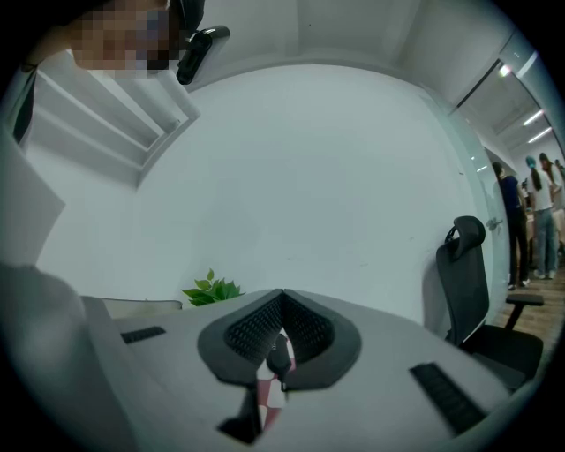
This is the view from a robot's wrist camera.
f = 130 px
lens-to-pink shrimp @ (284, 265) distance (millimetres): not in view
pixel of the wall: (291, 176)
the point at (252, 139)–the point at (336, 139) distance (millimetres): 410
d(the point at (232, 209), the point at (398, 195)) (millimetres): 739
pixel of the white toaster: not found
